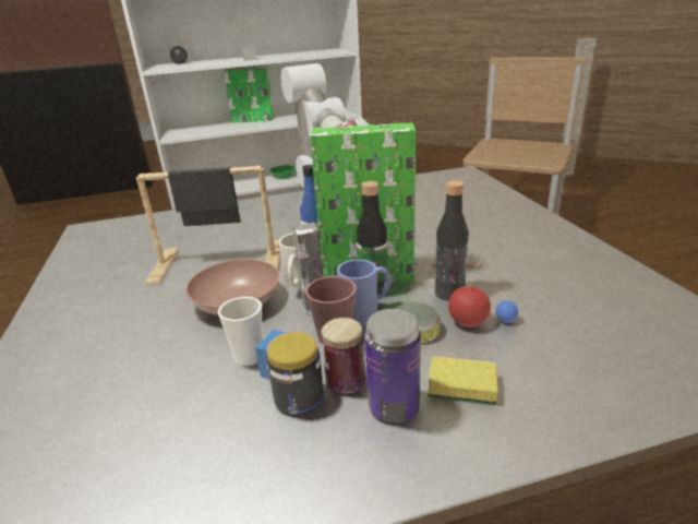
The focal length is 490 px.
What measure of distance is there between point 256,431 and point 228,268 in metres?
0.44

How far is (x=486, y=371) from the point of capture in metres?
0.74

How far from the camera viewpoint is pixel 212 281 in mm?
1031

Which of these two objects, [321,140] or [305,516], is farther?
[321,140]

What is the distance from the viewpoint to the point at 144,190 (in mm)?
1059

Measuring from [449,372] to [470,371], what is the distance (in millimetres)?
31

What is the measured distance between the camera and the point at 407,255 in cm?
100.2

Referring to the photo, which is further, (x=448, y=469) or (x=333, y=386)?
(x=333, y=386)

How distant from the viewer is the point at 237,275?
41.46 inches

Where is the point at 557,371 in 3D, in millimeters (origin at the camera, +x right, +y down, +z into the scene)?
(328, 172, 769)

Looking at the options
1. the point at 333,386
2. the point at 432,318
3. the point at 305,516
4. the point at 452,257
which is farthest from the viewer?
the point at 452,257

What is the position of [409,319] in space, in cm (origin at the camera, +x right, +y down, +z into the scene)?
(8.1, 7.7, 65.7)

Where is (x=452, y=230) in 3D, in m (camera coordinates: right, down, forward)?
(0.188, -0.057, 0.893)

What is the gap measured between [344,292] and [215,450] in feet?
1.09

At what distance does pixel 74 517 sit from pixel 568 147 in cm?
236.4

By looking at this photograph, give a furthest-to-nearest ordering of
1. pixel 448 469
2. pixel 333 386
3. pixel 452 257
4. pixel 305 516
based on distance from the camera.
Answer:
pixel 452 257 > pixel 333 386 > pixel 448 469 > pixel 305 516

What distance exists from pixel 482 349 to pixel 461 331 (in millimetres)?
59

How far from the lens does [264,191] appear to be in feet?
3.52

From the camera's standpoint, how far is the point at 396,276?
102.6 centimetres

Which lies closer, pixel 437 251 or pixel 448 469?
pixel 448 469

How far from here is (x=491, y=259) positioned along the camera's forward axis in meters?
1.10

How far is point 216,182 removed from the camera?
3.458 feet

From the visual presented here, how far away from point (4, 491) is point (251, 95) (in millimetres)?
1616
